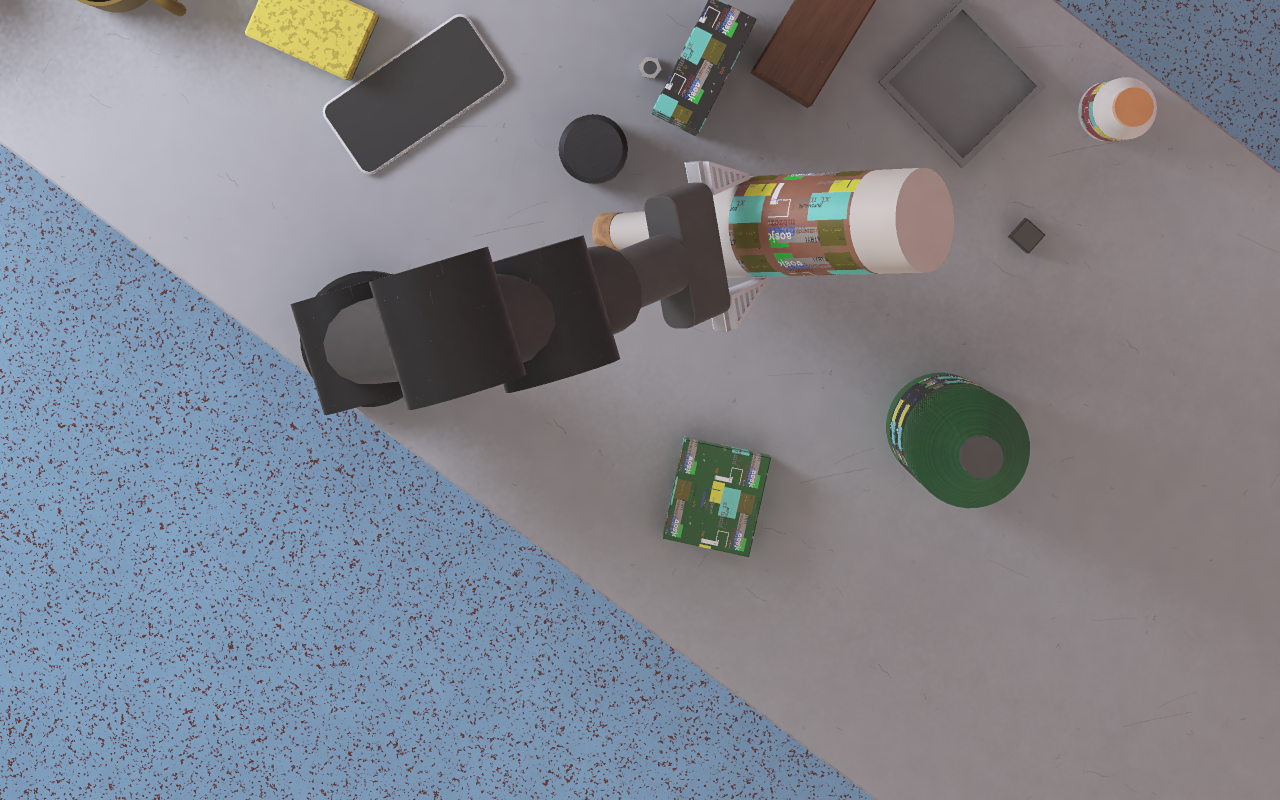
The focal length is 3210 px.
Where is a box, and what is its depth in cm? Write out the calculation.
Location: (716, 496)
Opposite edges: (705, 547), (727, 446)
Span in the image = sqrt((727 - 705)^2 + (547 - 446)^2) = 103 px
Physical span ≈ 8.4 cm
Distance = focal length * physical span / span in the image = 3210 * 8.4 / 103 = 261.8 cm
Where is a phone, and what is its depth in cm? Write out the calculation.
Location: (414, 94)
Opposite edges: (342, 144), (486, 45)
Span in the image = sqrt((486 - 342)^2 + (144 - 45)^2) = 175 px
Physical span ≈ 14.1 cm
Distance = focal length * physical span / span in the image = 3210 * 14.1 / 175 = 258.6 cm
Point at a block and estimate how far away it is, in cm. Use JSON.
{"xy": [1026, 235], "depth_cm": 257.5}
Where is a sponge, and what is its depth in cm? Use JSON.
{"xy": [316, 31], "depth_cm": 254.6}
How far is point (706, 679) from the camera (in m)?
3.284
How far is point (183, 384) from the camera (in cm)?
326.2
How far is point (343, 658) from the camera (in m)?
3.281
